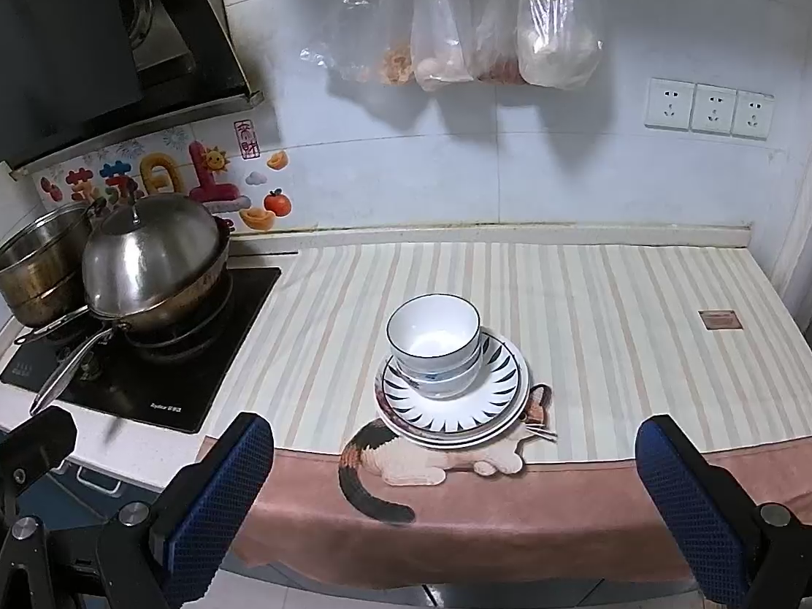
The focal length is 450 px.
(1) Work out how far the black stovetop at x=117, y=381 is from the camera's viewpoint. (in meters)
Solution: Approximately 0.619 m.
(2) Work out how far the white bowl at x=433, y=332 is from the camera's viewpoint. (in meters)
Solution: Approximately 0.556 m.
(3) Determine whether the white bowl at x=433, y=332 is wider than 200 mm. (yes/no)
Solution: No
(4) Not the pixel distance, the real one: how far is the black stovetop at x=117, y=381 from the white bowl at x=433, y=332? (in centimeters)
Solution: approx 58.0 cm
